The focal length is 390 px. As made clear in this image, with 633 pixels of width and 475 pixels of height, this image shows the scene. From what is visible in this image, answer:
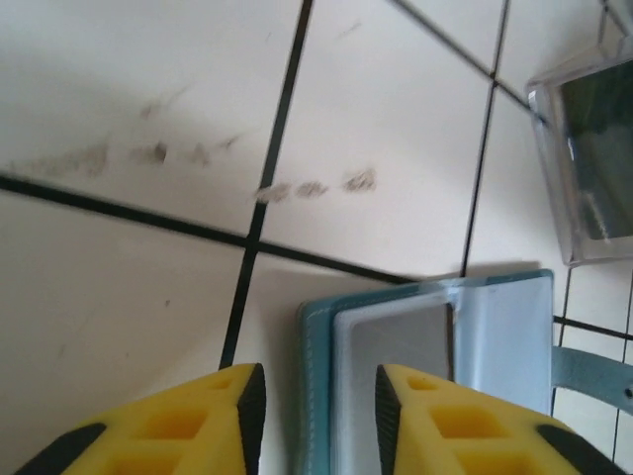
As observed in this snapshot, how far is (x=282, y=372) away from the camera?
119 mm

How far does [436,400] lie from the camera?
0.234 ft

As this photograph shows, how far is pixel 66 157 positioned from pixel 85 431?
0.190ft

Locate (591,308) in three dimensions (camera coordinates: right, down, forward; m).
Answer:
(0.175, 0.043, 0.244)

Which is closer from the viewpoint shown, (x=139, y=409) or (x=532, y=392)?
(x=139, y=409)

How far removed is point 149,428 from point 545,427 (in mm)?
67

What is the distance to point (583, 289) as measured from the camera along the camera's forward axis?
23.6 centimetres

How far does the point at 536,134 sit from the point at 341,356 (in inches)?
6.45

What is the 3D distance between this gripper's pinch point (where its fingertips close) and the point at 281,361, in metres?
0.028

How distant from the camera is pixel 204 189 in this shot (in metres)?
0.104

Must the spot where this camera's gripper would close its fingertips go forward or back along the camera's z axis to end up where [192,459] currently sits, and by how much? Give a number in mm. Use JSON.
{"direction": "back", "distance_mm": 39}

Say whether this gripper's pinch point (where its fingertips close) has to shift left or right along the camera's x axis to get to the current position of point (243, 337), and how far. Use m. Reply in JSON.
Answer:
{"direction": "left", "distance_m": 0.022}

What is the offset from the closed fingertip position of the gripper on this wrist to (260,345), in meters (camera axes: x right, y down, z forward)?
(-0.017, -0.003, 0.021)

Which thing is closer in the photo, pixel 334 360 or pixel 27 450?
pixel 27 450

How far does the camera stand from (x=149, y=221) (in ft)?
0.318

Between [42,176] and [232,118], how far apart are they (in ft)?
0.158

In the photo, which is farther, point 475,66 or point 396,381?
point 475,66

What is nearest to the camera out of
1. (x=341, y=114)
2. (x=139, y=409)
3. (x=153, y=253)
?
(x=139, y=409)

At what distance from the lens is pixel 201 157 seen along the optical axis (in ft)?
0.340

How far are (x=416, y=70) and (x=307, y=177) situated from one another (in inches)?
2.65

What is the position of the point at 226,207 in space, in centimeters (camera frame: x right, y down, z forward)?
(-2.4, -0.9, 10.8)

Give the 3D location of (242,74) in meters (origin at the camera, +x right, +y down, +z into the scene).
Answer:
(-0.020, -0.047, 0.110)

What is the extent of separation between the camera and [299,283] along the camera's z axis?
122mm

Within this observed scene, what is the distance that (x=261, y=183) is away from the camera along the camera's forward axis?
11.4 cm

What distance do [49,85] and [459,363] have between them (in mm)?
157

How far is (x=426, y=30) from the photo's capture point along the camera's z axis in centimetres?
15.2

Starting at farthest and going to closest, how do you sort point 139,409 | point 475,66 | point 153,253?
point 475,66, point 153,253, point 139,409
